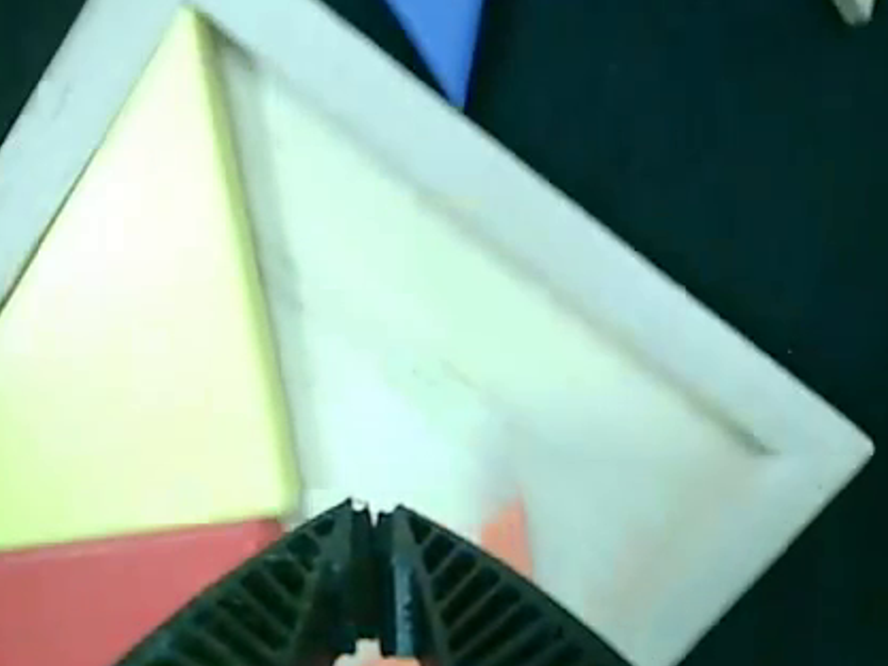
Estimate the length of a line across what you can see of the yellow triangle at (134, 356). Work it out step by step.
True size ≈ 4.5 cm
Edge pixels: (17, 286), (292, 452)
Apparent size = sqrt((292 - 17)^2 + (452 - 286)^2) = 321 px
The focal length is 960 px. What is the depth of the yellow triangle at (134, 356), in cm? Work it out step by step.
Distance from the camera = focal length * true size / apparent size = 960 * 4.5 / 321 = 13.5 cm
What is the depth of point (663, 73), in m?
0.131
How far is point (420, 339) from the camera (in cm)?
14.1
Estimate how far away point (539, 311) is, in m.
0.139
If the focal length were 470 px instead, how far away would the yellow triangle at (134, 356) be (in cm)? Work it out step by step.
Distance from the camera = focal length * true size / apparent size = 470 * 4.5 / 321 = 6.6 cm
